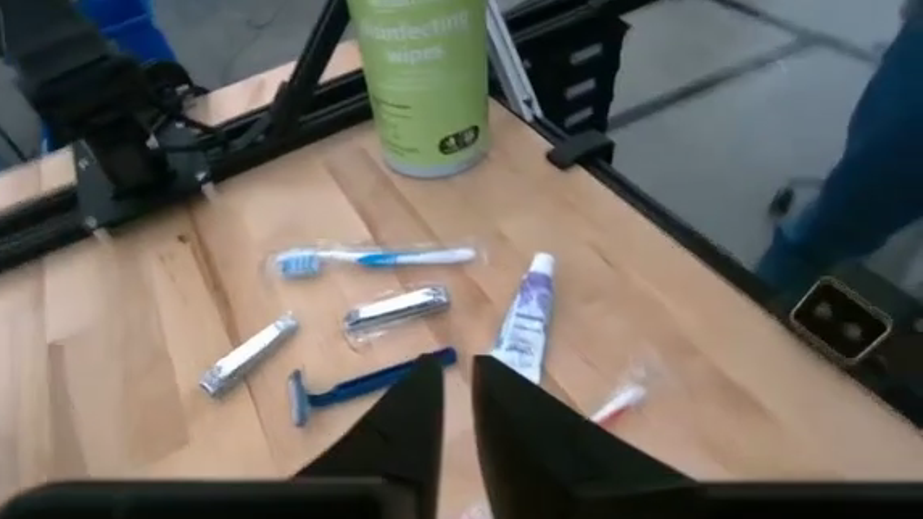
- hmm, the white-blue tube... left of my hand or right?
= right
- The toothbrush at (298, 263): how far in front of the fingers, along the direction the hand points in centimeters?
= 31.4
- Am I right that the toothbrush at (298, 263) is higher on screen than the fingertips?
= yes
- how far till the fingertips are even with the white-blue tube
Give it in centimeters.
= 22.3
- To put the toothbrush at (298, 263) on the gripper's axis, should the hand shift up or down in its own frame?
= down
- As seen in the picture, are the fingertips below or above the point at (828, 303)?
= below
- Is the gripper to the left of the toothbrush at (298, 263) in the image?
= no
